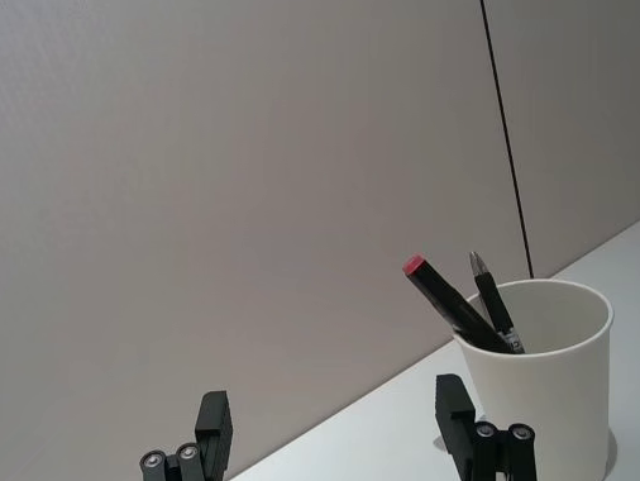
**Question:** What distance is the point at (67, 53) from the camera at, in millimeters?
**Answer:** 309

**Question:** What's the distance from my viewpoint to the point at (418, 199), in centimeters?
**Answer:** 46.0

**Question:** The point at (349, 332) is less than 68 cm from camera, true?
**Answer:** yes

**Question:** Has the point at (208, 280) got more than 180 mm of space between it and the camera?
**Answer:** yes

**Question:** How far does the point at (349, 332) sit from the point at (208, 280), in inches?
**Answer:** 5.5

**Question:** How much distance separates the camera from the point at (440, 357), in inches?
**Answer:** 18.6

